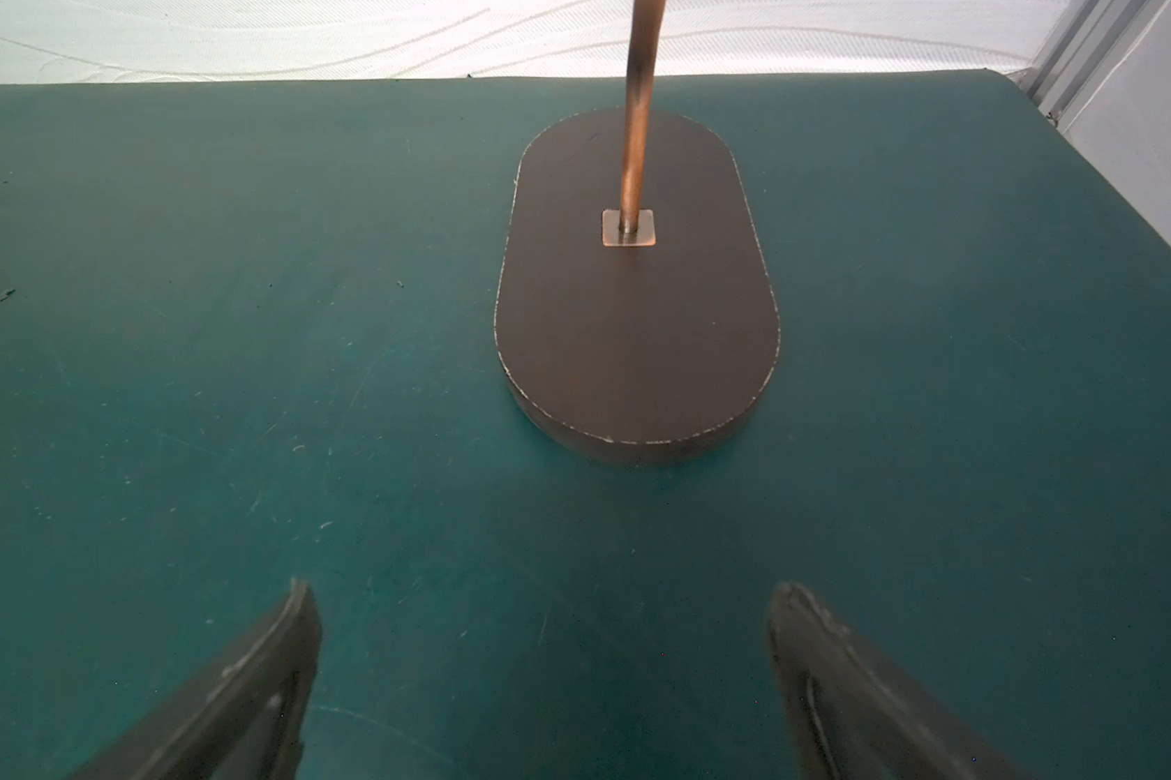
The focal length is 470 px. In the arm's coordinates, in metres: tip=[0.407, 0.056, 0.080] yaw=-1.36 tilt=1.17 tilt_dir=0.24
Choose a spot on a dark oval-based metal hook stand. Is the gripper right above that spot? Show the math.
Dark oval-based metal hook stand: at (636, 319)
Where the gripper would land: (547, 681)
Gap right in the picture ≈ 0.041 m
Gap up in the picture ≈ 0.124 m
Picture right, in the arm's axes = (cos(yaw), sin(yaw)) = (cos(-1.36), sin(-1.36)) = (0.209, -0.978)
Picture up, in the arm's axes = (-sin(yaw), cos(yaw)) = (0.978, 0.209)
Move = gap right × picture right + gap up × picture up = 0.041 × (0.209, -0.978) + 0.124 × (0.978, 0.209) = (0.130, -0.014) m
Goal = tip + move = (0.407, 0.056) + (0.130, -0.014) = (0.537, 0.042) m
Distance to move = √(0.130² + (-0.014)²) = 0.131 m
Lined up (within 0.02 m)? 0.131 ≥ 0.02, so no
